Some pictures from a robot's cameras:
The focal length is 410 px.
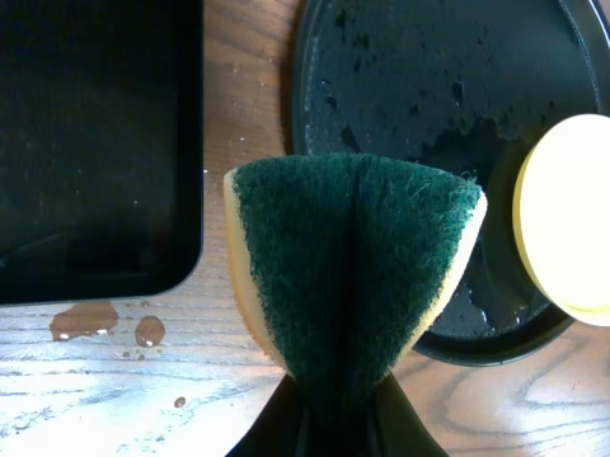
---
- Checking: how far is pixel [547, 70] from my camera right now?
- 13.9 inches
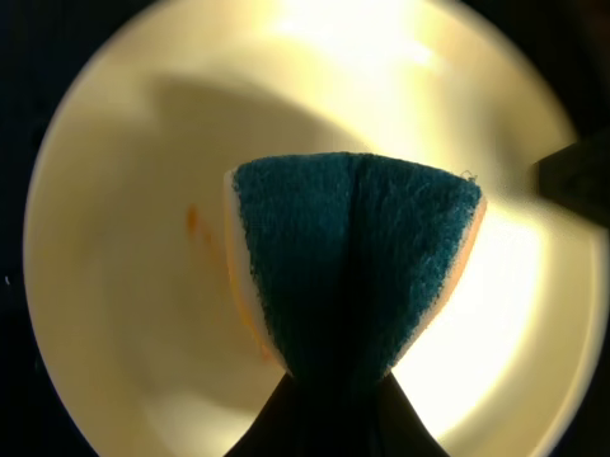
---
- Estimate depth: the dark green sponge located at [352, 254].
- 3.1 inches
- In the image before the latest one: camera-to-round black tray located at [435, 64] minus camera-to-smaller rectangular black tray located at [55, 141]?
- 3.7 inches
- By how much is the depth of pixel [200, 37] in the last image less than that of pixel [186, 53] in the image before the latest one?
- 3.2 inches
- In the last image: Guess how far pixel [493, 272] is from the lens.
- 6.5 inches
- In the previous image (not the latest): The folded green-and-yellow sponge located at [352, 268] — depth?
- 3.0 inches
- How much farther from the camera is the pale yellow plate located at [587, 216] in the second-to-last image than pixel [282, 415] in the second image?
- 11.6 inches
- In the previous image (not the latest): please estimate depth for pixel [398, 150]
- 11.4 inches
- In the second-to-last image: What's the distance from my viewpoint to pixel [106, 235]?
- 8.6 inches
